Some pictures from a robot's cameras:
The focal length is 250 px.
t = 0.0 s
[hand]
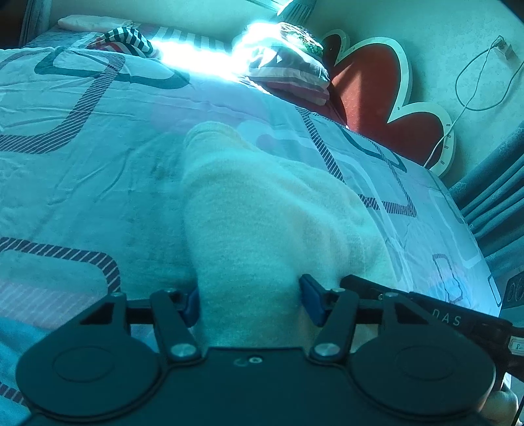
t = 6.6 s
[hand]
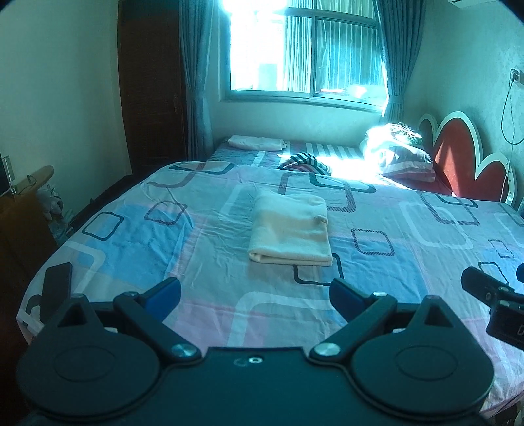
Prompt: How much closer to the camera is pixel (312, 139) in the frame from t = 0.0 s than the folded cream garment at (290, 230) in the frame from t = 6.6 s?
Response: 20.8 cm

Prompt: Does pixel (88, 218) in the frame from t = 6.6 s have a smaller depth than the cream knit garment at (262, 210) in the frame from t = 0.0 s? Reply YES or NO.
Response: NO

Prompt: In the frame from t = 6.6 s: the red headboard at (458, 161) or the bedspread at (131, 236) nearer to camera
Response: the bedspread

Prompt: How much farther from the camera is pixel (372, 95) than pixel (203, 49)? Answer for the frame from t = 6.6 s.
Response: 37.8 cm

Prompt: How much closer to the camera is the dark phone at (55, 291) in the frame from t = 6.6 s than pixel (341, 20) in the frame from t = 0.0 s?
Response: 96.3 cm

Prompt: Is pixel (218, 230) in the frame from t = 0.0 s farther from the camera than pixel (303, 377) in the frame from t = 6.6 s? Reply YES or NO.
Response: YES

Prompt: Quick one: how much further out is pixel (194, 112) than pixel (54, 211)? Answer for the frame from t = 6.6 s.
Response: 73.4 cm

